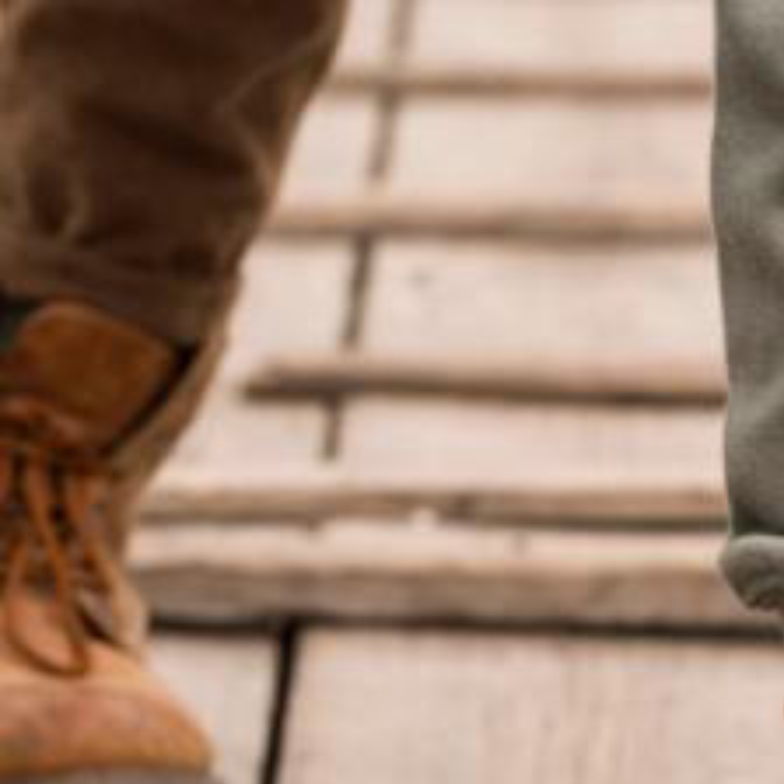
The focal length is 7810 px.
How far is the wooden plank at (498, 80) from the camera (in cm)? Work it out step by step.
Edges: (331, 78), (708, 90)
Actual size ≈ 19.9 cm
Size in the image = sqrt((708 - 331)^2 + (90 - 78)^2) = 377 px
Depth = focal length * actual size / size in the image = 7810 * 19.9 / 377 = 412.3 cm
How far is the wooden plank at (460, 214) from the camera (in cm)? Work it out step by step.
Edges: (274, 214), (709, 220)
Actual size ≈ 20.3 cm
Size in the image = sqrt((709 - 274)^2 + (220 - 214)^2) = 435 px
Depth = focal length * actual size / size in the image = 7810 * 20.3 / 435 = 364.5 cm
